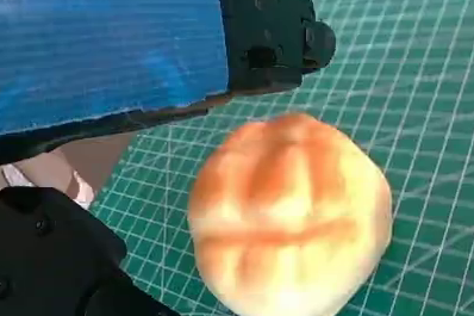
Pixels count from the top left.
What gripper opening do I need for the round pale bread roll at 289,218?
A: 0.6 in
B: 6.1 in
C: 2.8 in
D: 1.3 in
Answer:
C
Depth to the round pale bread roll at 289,218, please.
A: 8.8 in
B: 19.0 in
C: 12.9 in
D: 6.0 in
Answer:
D
